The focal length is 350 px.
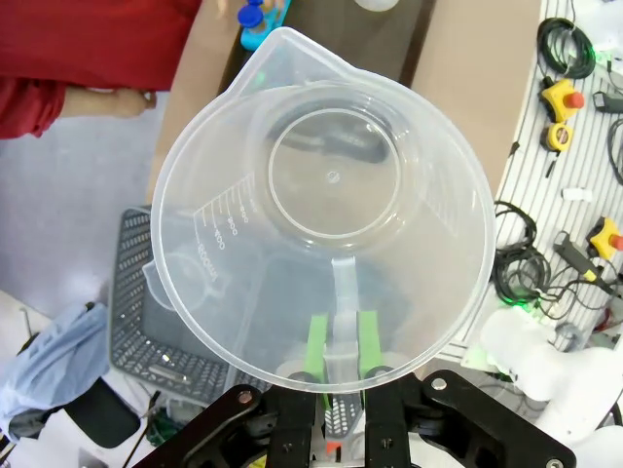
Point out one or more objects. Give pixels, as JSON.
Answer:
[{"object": "red sleeve", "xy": [68, 58]}]

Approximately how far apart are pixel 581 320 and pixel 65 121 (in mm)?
2265

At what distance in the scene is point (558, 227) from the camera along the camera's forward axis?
72.1cm

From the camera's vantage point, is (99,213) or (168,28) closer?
(168,28)

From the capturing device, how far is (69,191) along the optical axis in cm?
150.2

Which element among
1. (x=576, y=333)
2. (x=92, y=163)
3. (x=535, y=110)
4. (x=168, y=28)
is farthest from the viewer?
(x=92, y=163)

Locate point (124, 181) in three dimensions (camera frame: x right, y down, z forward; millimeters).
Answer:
(-894, -271, 1488)

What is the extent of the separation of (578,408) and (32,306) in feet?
8.329

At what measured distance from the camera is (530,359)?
587 mm

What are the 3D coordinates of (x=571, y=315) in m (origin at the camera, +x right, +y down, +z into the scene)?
(0.700, 0.206, 0.766)

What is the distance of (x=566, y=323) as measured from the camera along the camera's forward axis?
30.20 inches

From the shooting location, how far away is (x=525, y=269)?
73.3 cm

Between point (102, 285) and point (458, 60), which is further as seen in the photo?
point (102, 285)

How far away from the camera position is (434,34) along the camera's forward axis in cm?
50.8

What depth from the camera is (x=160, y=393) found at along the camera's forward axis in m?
1.687

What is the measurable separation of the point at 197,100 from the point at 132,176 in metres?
1.139

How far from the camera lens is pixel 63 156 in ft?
4.780

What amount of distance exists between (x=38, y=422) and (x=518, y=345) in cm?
188.2
